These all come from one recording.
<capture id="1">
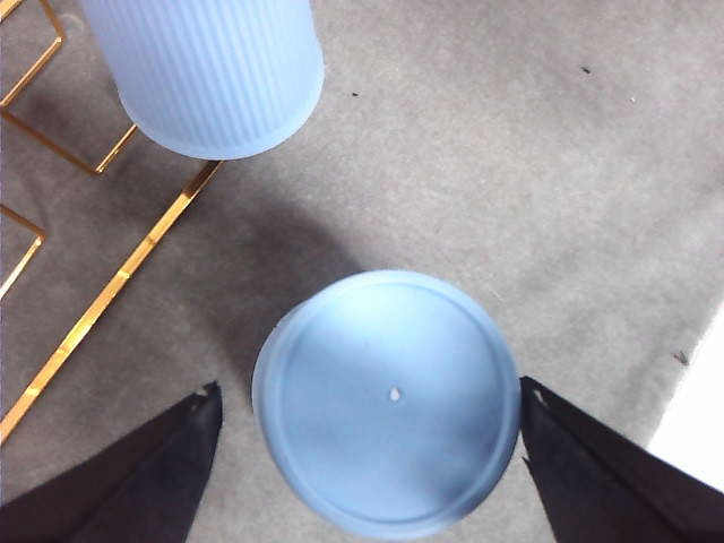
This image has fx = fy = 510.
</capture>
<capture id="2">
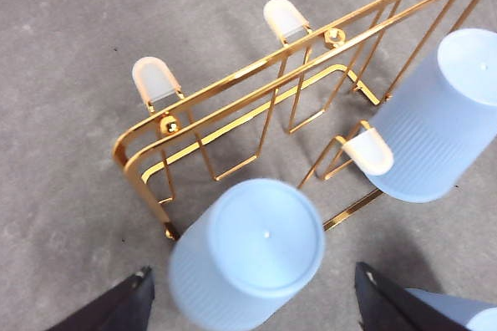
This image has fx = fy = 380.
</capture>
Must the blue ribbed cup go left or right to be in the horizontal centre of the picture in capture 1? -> right
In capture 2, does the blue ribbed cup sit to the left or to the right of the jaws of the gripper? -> right
